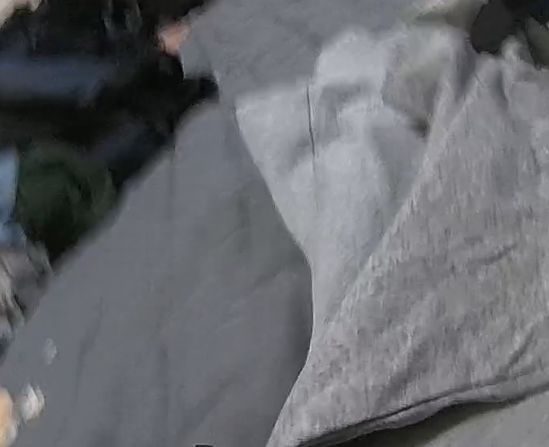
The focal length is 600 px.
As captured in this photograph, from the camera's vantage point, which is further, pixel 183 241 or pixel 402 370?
pixel 183 241

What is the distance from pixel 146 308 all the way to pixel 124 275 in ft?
0.249

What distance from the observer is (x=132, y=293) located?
374 millimetres

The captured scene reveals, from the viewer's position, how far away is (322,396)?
0.566 ft

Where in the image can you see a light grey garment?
(488, 235)

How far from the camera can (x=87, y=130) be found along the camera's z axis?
1.852ft

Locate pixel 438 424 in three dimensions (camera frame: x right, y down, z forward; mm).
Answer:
(50, 58, 167)

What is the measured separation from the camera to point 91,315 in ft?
1.290

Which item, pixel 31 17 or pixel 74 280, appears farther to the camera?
pixel 31 17

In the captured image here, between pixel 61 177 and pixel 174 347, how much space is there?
0.303 m

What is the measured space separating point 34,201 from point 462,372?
450 millimetres

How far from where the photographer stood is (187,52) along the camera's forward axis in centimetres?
86.3

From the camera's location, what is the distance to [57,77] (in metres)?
0.554

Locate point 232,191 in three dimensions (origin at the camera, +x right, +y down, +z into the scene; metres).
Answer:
(-0.028, -0.021, 0.398)

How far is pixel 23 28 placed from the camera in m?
0.590

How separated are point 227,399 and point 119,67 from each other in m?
0.438

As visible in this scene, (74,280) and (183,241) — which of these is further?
(74,280)

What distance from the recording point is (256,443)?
0.208 m
